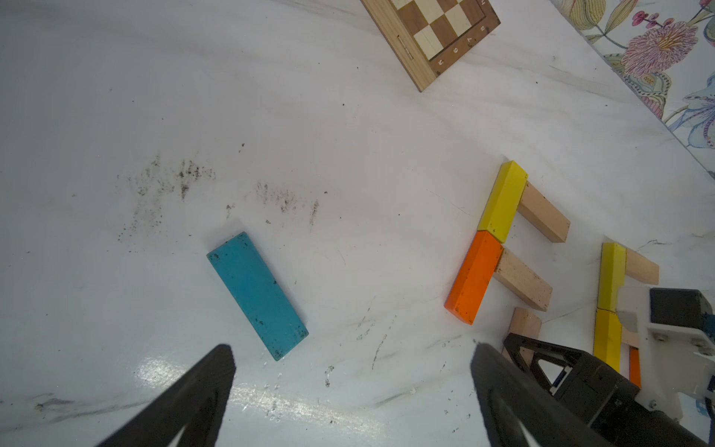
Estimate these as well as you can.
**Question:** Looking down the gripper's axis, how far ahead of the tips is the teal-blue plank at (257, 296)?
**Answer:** Roughly 3.1in ahead of the tips.

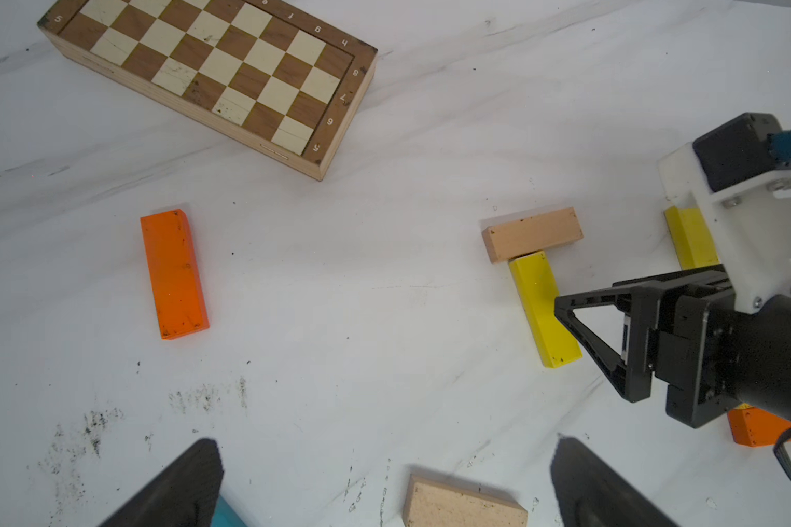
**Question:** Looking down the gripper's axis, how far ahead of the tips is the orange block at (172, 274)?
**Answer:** Roughly 6.5in ahead of the tips.

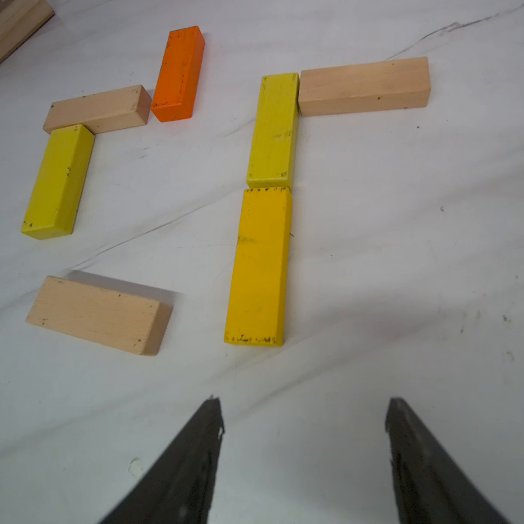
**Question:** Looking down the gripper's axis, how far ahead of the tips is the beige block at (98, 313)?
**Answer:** Roughly 3.1in ahead of the tips.

